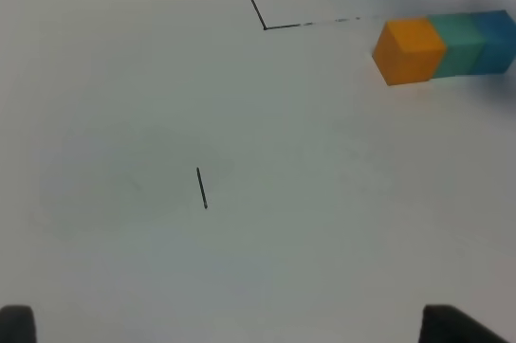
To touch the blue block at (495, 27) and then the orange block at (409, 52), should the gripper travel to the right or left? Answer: left
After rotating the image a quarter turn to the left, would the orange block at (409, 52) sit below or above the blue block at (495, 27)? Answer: below
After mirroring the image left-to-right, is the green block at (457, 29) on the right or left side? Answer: left
